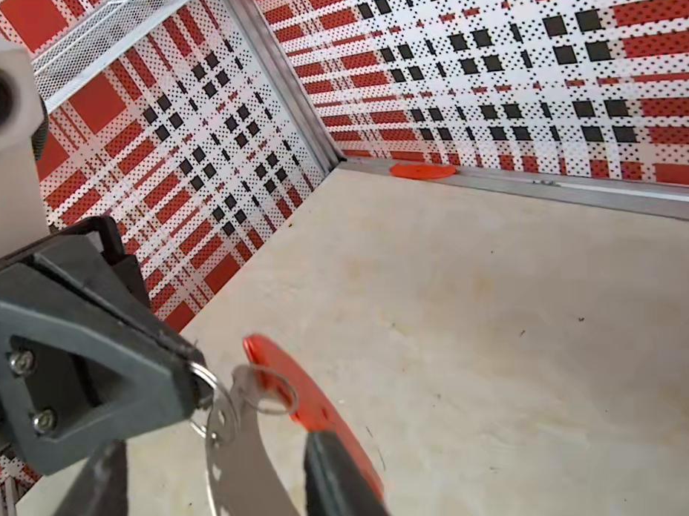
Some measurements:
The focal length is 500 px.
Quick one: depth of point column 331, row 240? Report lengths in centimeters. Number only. 76.8
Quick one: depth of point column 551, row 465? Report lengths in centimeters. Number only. 45.4
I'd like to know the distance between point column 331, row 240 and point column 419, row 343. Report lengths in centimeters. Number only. 23.7
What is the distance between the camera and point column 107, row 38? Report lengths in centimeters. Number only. 60.5
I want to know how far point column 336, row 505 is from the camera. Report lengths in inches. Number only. 3.2
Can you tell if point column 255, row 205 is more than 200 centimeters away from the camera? no
